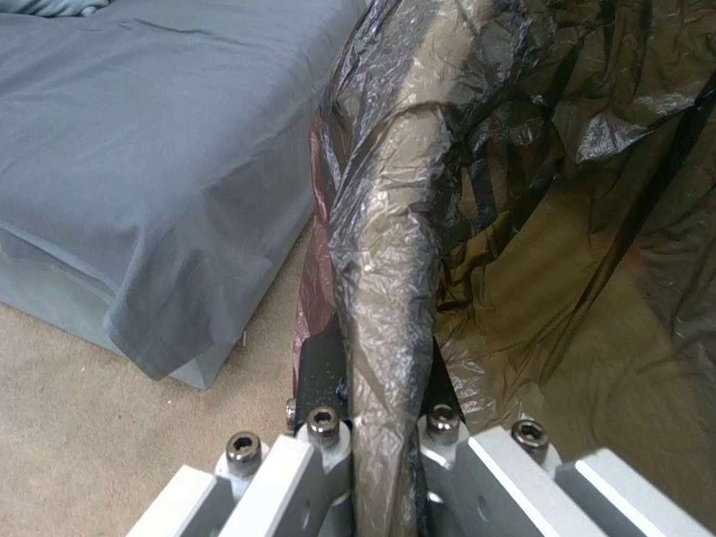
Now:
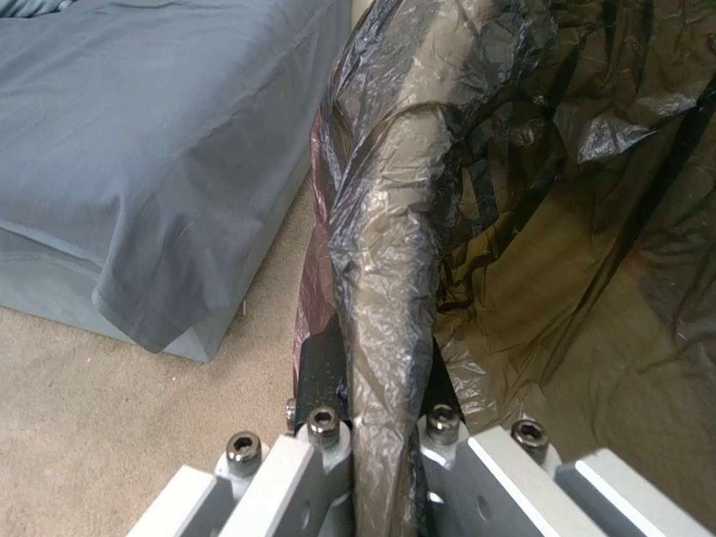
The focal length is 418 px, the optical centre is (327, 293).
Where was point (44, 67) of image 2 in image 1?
[66, 75]
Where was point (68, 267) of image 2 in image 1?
[77, 282]
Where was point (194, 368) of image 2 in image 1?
[190, 394]
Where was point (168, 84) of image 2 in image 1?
[193, 118]
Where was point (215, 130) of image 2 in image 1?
[236, 170]
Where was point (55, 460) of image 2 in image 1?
[41, 470]
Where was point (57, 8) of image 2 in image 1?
[80, 14]
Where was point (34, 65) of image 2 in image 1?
[56, 70]
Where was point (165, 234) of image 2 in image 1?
[180, 267]
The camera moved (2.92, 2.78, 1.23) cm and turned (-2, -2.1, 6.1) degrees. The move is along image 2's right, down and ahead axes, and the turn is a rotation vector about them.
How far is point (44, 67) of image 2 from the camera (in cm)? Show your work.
Match in image 1: (66, 75)
Lens distortion: small, but non-square pixels can throw off triangulation
Depth by eye ≈ 63.2 cm
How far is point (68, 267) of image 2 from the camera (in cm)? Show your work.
Match in image 1: (77, 282)
Lens distortion: small
Without the rotation = (77, 282) rotated by (2, 2.1, -6.1) degrees = (97, 293)
Parallax in x = 97 - 68 = 29 px
Pixels from centre = 97 - 327 = -230 px
Depth = (focal length × move right - pixels from centre × move ahead) / parallax = (418 × 2.92 - (-230) × 1.23) / 29 = (1220.56 - (-282.9)) / 29 = 1503.46 / 29 = 51.8 cm
